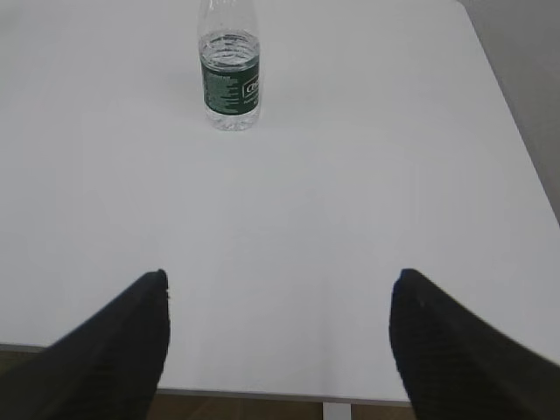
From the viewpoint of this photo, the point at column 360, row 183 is 0.437 metres away.
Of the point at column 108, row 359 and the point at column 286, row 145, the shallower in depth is the point at column 108, row 359.
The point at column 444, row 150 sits 0.473 metres from the camera.
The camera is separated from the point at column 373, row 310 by 0.350 metres.
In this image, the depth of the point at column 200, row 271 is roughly 0.363 metres.
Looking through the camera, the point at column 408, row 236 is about 0.398 metres away.
